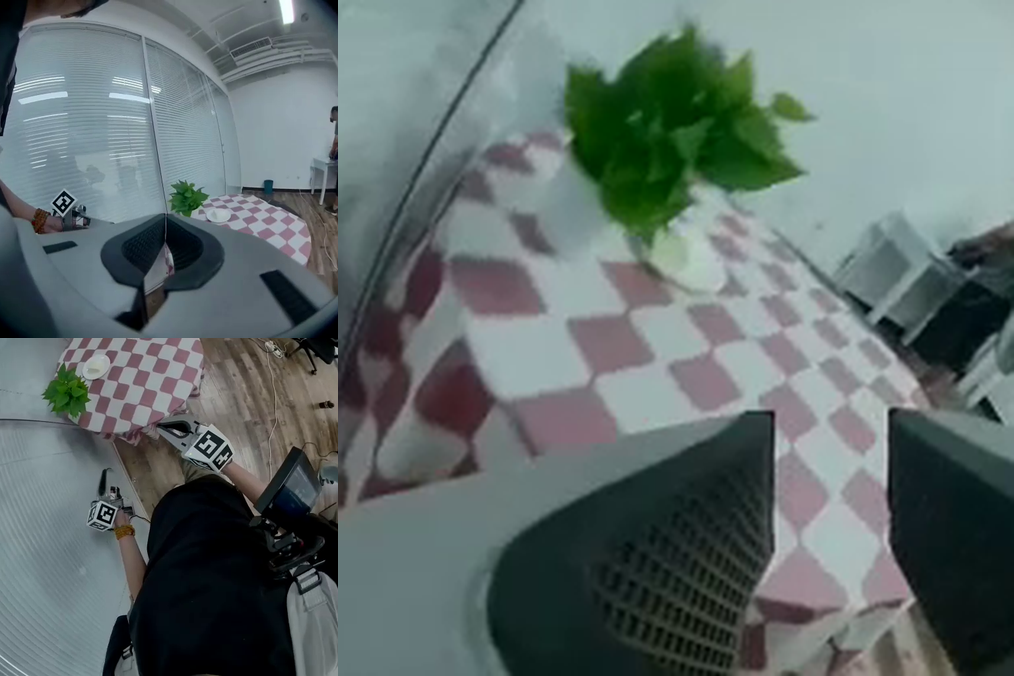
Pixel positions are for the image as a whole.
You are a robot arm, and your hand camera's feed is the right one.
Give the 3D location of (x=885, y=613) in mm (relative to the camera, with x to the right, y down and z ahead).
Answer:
(177, 272, 436)

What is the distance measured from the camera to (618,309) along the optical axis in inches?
20.54

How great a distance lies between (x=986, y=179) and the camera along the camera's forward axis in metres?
2.65

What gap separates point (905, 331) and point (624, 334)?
3.36 m

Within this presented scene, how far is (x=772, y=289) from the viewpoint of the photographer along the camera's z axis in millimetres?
788

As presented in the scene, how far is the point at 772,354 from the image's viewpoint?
644 mm

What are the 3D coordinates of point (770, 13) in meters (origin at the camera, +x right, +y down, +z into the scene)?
(0.414, -1.703, 2.192)

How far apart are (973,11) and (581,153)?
2.95 m

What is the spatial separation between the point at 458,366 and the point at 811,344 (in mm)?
493

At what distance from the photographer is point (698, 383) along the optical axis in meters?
0.52

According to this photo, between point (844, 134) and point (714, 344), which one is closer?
point (714, 344)

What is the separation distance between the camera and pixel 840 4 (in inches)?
83.49

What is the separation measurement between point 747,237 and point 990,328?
217.0 cm

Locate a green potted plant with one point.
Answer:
[676, 128]

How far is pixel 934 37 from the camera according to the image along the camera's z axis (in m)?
2.16

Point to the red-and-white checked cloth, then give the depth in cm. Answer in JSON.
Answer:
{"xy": [542, 328], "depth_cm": 44.2}

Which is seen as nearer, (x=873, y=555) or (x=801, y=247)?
(x=873, y=555)

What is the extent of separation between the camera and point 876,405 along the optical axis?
696 mm

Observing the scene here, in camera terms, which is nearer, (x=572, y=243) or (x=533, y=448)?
(x=533, y=448)
